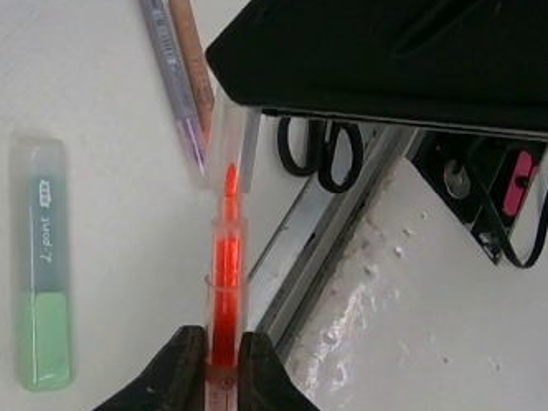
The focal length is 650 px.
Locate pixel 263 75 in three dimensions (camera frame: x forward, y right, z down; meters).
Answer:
(0.118, -0.002, -0.023)

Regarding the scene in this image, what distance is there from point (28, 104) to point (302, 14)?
231 mm

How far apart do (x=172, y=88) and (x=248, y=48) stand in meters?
0.241

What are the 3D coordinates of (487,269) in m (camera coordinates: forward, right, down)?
(0.496, 0.162, 0.050)

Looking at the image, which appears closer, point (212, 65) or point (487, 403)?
point (212, 65)

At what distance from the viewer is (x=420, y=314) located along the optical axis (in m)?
0.444

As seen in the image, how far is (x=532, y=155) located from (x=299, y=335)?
0.275 m

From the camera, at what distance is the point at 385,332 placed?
0.423 m

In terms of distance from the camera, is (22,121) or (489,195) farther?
(489,195)

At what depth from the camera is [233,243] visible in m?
0.134

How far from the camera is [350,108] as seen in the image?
4.34 inches

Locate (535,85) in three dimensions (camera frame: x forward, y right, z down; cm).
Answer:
(9.7, 3.8, -1.7)

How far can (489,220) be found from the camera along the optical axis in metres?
0.495

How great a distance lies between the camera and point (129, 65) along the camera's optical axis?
13.55 inches

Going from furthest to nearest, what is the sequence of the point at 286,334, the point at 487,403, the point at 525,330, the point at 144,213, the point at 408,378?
the point at 525,330
the point at 487,403
the point at 408,378
the point at 286,334
the point at 144,213

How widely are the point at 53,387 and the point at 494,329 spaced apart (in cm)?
33.9

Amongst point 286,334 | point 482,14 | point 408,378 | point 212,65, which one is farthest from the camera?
point 408,378

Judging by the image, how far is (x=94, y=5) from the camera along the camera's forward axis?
33.8 centimetres

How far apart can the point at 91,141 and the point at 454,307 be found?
28.5cm

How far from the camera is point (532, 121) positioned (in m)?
0.096

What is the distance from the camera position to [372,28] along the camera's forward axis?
0.353 feet

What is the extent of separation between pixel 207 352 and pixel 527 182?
0.454 metres
